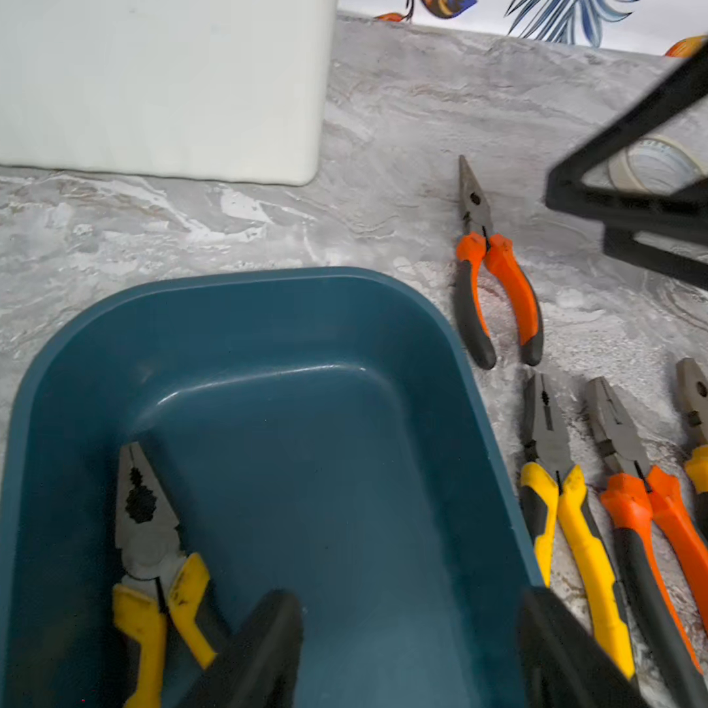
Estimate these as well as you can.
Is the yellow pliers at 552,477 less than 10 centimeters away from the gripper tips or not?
No.
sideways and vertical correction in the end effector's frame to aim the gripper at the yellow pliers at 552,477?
7.5 centimeters to the right and 6.5 centimeters down.
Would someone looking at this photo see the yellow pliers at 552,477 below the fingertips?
No.
